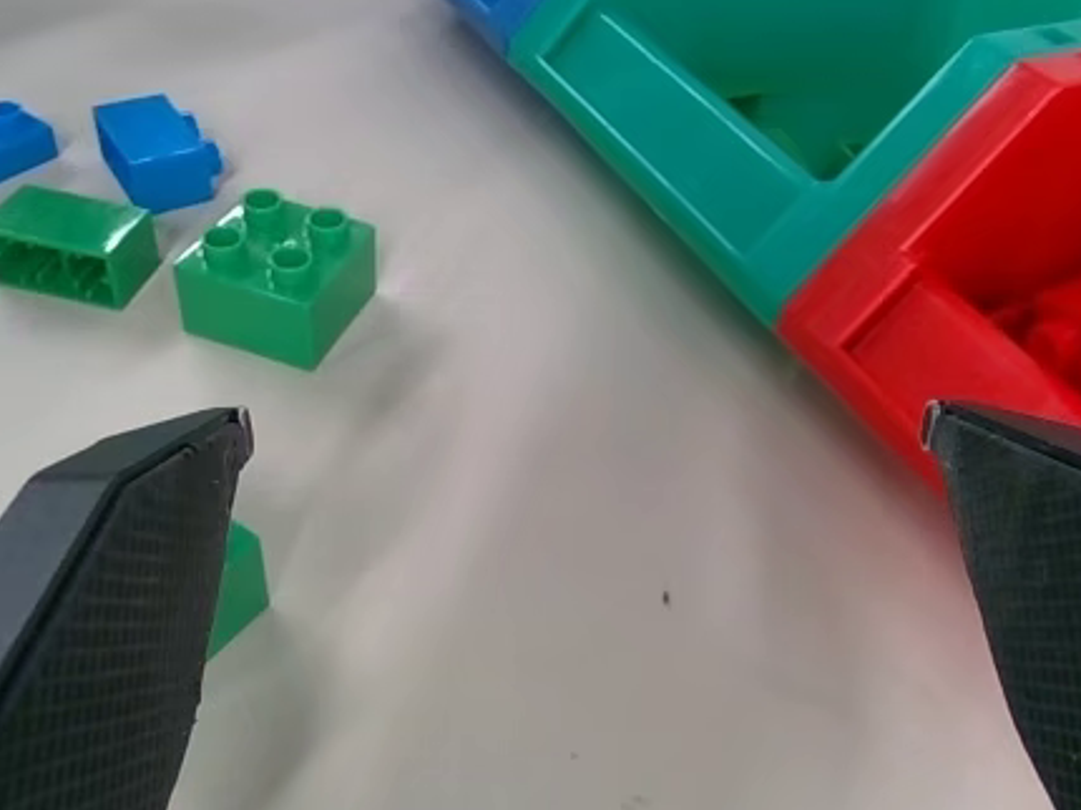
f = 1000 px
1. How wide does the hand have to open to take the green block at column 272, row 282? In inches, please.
1.5
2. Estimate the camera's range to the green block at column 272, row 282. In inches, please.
8.1
